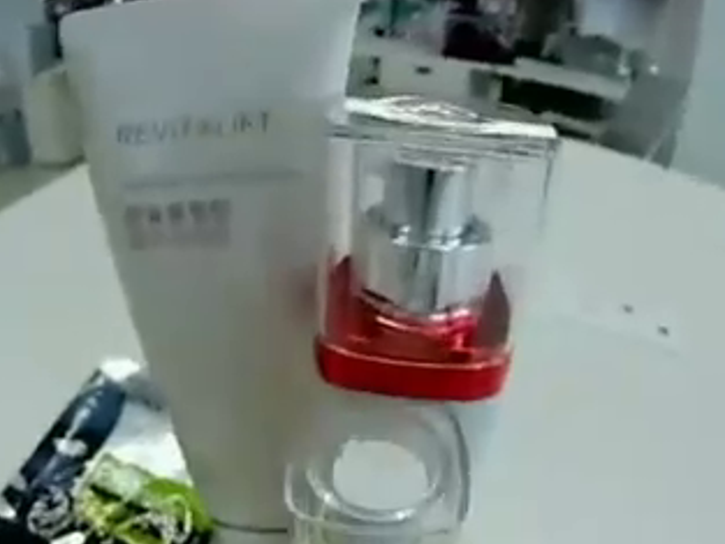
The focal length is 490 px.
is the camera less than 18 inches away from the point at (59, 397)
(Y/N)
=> Y.
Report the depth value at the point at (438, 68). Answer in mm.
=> About 2046 millimetres.
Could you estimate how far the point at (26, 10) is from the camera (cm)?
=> About 300.6 centimetres.
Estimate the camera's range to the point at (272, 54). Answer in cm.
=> About 8.2 centimetres.
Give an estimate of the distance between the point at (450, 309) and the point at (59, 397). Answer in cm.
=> About 25.1 centimetres.
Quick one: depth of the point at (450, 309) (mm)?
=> About 84 millimetres.
